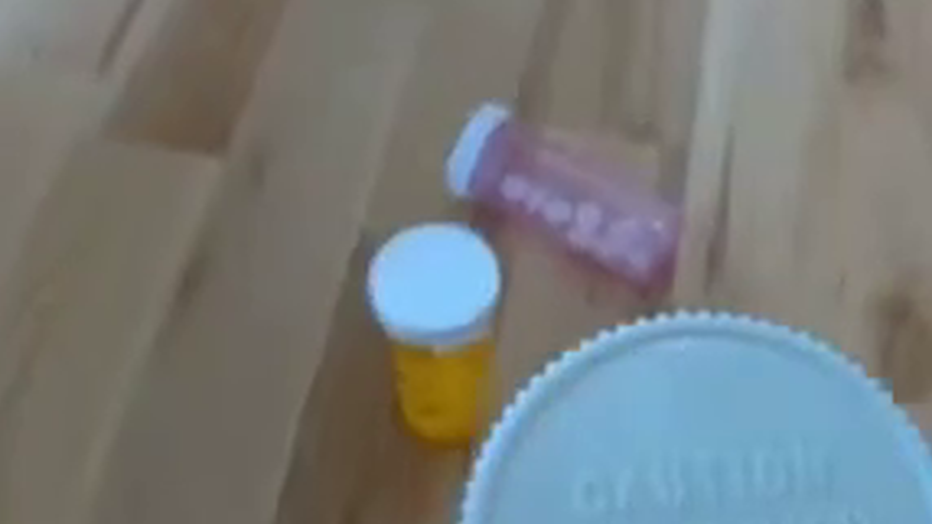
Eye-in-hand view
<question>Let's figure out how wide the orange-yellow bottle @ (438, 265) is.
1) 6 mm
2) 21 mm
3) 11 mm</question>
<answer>2</answer>
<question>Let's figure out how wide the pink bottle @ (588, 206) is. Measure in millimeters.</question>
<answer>25 mm</answer>
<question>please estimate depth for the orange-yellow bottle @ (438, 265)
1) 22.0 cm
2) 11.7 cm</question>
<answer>1</answer>
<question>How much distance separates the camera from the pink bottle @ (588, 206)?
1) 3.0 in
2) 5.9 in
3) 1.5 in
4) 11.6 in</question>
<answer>4</answer>
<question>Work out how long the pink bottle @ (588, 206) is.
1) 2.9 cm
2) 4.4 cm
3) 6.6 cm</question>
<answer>3</answer>
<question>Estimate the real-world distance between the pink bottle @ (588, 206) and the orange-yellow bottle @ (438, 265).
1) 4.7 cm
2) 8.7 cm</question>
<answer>2</answer>
